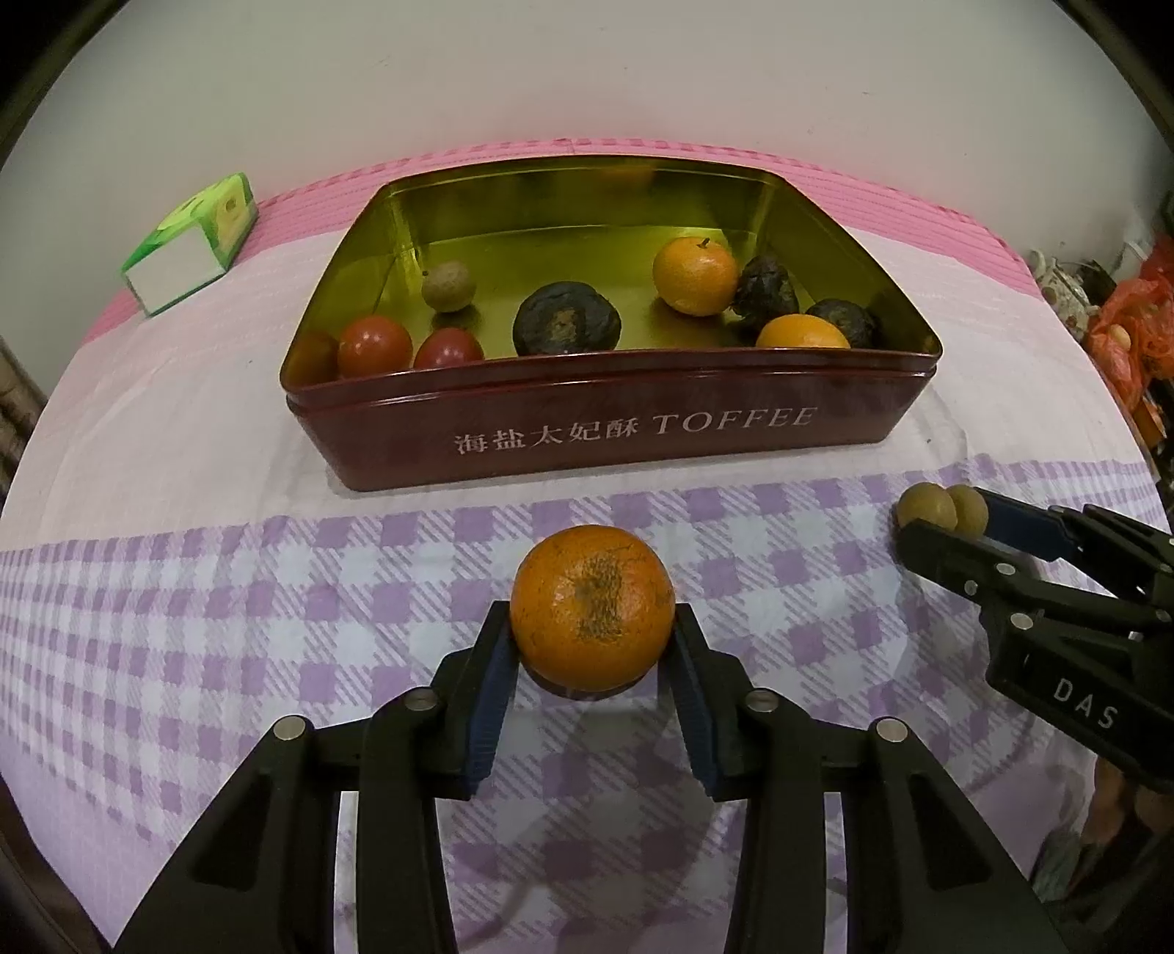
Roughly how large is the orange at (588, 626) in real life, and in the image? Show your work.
True size: about 4.1 cm
Edge pixels: (577, 691), (606, 526)
Size in pixels = sqrt((606 - 577)^2 + (691 - 526)^2) = 168 px
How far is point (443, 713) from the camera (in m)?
0.07
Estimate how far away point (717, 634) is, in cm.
12.6
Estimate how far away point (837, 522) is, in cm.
14.6
